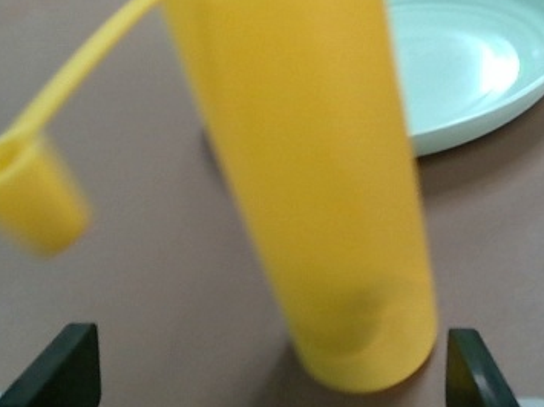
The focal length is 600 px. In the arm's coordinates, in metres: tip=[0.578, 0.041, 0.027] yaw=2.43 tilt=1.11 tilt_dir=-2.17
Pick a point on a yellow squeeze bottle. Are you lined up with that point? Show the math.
Yellow squeeze bottle: pixel (291, 138)
Going straight down, the gripper lands at: (307, 404)
Offset right in the picture ~ 0.021 m (measured parallel to the ground, though from here the point appears left of the landing spot)
Offset up in the picture ~ -0.002 m
Picture right, in the arm's axes = (cos(yaw), sin(yaw)) = (cos(2.43), sin(2.43)) = (-0.757, 0.653)
Picture up, in the arm's axes = (-sin(yaw), cos(yaw)) = (-0.653, -0.757)
Move = offset right * picture right + offset up * picture up = 0.021 * (-0.757, 0.653) + (-0.002) * (-0.653, -0.757) = (-0.015, 0.015) m
New position = tip + move = (0.578, 0.041) + (-0.015, 0.015) = (0.563, 0.056) m
Distance to move = sqrt((-0.015)**2 + 0.015**2) = 0.021 m
Lined up (within 0.02 m)? 0.021 >= 0.02, so no
